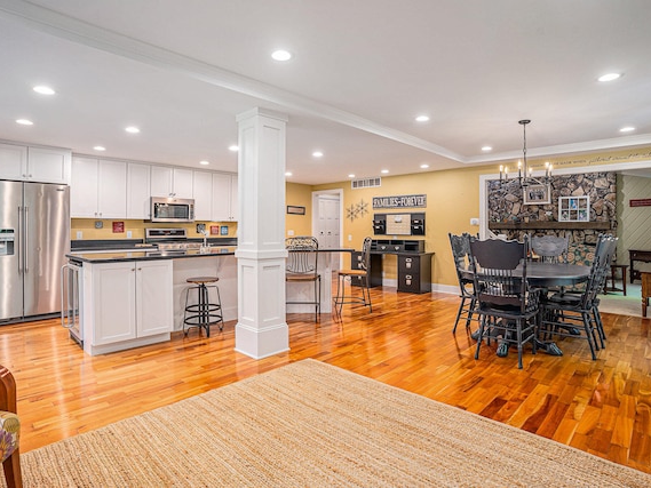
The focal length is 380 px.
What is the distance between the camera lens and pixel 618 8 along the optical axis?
2.16 metres

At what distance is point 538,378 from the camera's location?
2.99 meters

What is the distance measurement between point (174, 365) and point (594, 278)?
3.89m

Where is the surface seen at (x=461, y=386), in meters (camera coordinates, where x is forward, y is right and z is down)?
(2.82, 1.00, 1.06)

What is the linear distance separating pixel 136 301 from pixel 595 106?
490cm

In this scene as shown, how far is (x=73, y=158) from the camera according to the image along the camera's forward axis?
5.56 metres

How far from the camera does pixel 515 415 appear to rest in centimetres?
238

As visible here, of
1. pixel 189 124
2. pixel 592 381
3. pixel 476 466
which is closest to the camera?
pixel 476 466

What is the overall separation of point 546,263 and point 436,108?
7.37 feet

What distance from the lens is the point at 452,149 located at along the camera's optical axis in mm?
5836

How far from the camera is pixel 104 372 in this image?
10.00 feet

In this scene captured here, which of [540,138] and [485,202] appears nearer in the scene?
[540,138]

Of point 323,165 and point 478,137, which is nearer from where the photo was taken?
point 478,137

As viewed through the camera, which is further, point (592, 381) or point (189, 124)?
point (189, 124)

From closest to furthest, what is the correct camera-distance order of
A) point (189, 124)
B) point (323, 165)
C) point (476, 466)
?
point (476, 466), point (189, 124), point (323, 165)

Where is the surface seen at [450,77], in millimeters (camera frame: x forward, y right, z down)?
(3083, 1005, -1351)

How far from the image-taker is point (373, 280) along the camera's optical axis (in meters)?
7.70

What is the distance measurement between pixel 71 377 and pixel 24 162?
345 cm

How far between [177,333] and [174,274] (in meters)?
0.66

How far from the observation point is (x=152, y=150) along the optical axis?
5.42m

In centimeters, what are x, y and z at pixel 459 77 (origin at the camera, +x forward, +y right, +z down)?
(308, 108, -135)

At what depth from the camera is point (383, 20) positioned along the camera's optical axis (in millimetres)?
2248

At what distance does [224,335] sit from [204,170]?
3.96 meters
